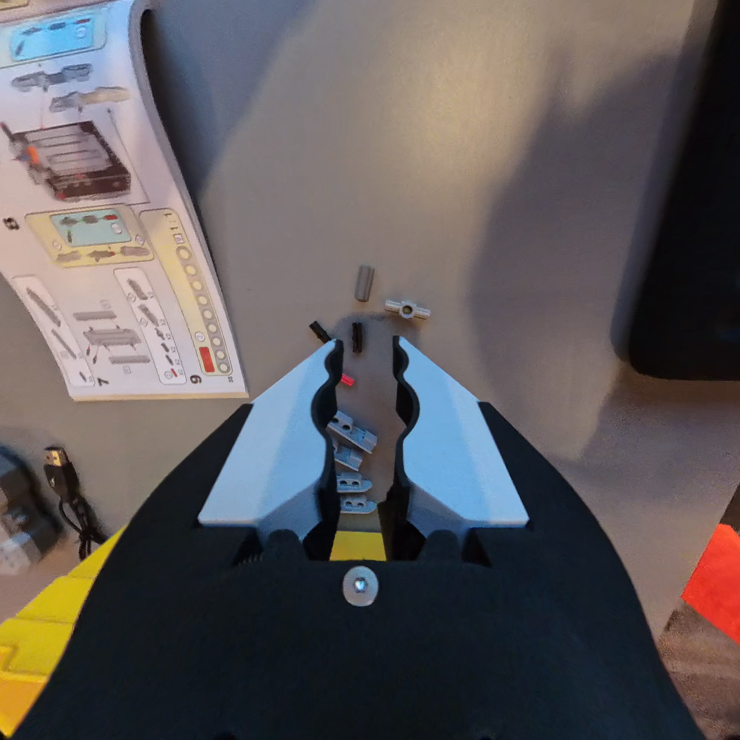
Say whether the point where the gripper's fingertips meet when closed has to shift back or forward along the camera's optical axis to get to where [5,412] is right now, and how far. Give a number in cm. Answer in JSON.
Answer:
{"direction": "forward", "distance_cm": 7.0}

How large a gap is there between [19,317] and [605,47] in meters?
0.325

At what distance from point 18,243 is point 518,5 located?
253mm

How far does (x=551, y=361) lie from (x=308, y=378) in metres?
0.131

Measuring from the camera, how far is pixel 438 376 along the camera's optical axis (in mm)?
107

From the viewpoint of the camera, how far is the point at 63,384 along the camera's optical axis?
8.19 inches

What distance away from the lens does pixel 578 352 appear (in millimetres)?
161

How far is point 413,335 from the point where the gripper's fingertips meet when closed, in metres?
0.029

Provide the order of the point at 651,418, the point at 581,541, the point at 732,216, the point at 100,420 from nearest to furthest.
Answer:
the point at 581,541, the point at 732,216, the point at 651,418, the point at 100,420

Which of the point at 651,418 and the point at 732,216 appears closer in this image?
the point at 732,216

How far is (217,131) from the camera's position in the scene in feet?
0.465

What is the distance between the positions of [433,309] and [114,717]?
15.8 centimetres

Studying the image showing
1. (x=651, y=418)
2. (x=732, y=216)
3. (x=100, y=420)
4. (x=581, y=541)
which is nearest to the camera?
(x=581, y=541)

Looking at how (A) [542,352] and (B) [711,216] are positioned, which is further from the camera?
(A) [542,352]

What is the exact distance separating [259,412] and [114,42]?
0.154 meters

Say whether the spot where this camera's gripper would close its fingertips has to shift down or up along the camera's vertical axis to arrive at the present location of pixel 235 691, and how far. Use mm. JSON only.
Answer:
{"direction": "down", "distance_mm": 56}

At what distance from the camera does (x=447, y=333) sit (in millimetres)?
165

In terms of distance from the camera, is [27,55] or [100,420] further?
[100,420]

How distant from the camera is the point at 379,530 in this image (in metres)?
0.225

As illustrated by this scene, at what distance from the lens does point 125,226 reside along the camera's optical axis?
152 mm

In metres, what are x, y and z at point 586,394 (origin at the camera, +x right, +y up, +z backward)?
(0.118, -0.014, -0.169)

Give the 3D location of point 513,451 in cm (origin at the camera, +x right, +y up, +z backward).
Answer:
(3.6, -2.1, -7.9)

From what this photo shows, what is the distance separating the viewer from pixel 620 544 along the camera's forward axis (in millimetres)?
205

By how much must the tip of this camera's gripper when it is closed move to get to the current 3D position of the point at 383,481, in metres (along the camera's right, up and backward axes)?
(0.009, -0.089, -0.055)

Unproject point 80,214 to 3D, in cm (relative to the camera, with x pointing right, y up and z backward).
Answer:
(-14.1, 7.5, -15.1)

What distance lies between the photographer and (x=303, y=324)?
6.79 inches
